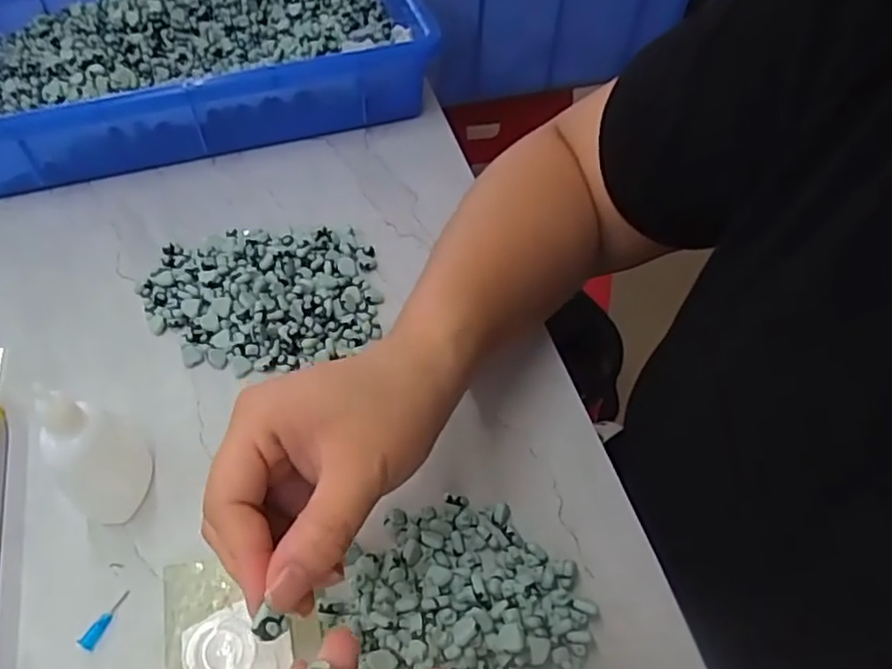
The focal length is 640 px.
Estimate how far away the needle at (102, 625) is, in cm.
29.7
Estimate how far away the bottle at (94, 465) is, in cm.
30.5
